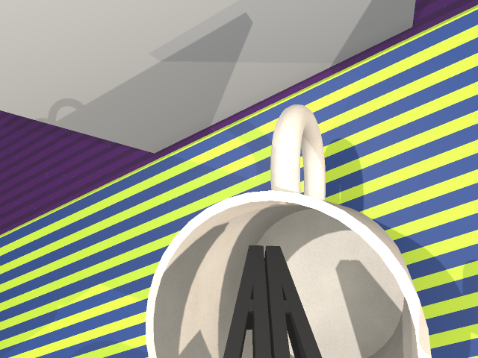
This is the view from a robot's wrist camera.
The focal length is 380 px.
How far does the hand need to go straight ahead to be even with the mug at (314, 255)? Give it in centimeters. roughly 5.4 centimeters
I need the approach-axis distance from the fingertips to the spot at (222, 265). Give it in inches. roughly 1.3 inches
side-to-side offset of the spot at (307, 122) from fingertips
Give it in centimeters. 1.7 centimeters to the right
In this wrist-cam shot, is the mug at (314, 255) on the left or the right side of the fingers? right
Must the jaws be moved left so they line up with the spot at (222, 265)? yes
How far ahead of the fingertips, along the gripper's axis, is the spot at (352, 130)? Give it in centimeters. roughly 9.4 centimeters
